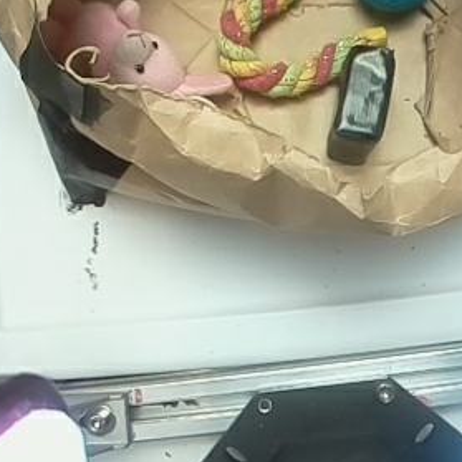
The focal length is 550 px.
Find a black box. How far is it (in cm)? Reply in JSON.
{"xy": [361, 103], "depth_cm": 26.5}
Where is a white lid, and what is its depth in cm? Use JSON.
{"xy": [312, 280], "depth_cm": 28.3}
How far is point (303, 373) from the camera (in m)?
0.279
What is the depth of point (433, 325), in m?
0.284
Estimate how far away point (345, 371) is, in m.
0.279
